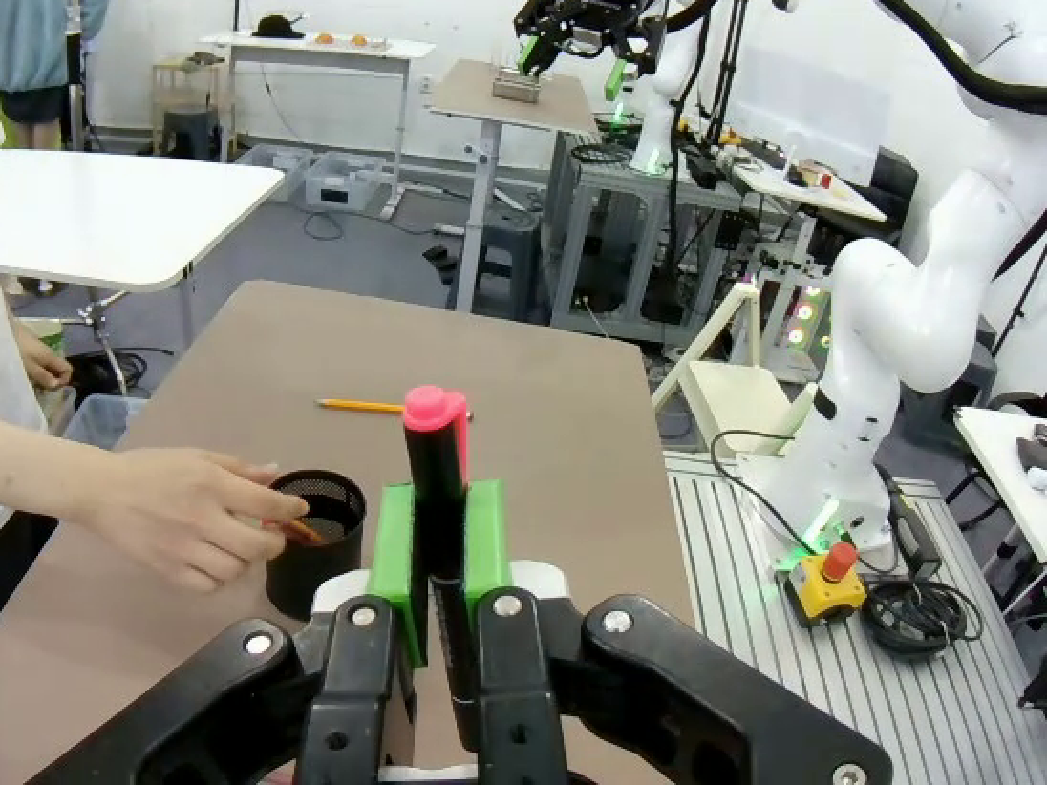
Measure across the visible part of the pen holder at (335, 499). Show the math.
Actual span: about 10.8 cm
Edges: (312, 601), (320, 469)
Apparent span = sqrt((320 - 312)^2 + (601 - 469)^2) = 132 px
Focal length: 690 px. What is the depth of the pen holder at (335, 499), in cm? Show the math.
Distance = focal length * actual span / apparent span = 690 * 10.8 / 132 = 56.5 cm
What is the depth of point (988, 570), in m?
1.058
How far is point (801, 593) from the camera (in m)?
0.735
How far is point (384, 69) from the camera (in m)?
3.393
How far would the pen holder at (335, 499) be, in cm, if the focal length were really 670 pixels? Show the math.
Distance = focal length * actual span / apparent span = 670 * 10.8 / 132 = 54.8 cm
